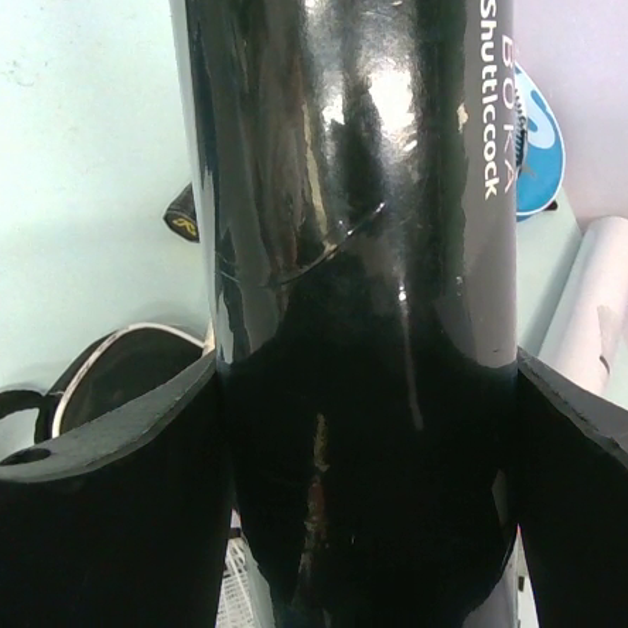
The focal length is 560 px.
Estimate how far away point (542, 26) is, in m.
0.662
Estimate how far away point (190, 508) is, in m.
0.095
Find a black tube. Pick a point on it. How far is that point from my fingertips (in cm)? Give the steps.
Where the fingertips would meet: at (373, 354), depth ≈ 14.9 cm
Black tube: at (348, 72), depth ≈ 8.1 cm
Forward = object depth - fingertip depth = 8.1 - 14.9 = -6.8 cm
Right of the fingertips ≈ -0.3 cm
Down from the fingertips ≈ -4.9 cm
Total distance = √(forward² + right² + down²) = √((-6.8)² + (-0.3)² + (-4.9)²) = 8.4 cm
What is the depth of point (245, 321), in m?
0.094
